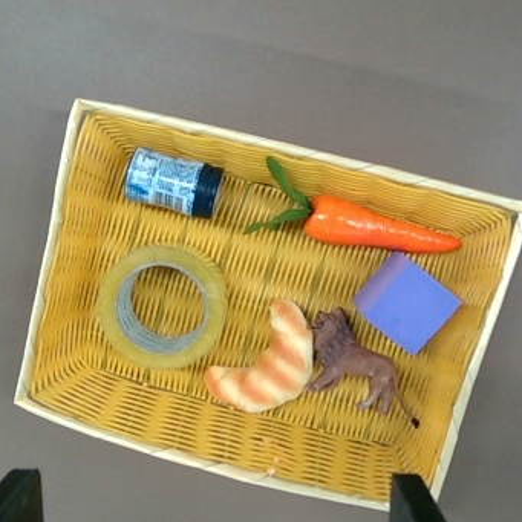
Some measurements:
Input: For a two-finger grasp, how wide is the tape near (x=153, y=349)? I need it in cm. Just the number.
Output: 11.3
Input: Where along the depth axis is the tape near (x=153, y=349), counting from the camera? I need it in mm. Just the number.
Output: 529
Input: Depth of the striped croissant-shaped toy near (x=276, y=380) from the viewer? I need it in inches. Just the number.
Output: 21.2
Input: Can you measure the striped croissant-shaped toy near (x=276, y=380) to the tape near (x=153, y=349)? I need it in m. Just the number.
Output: 0.113
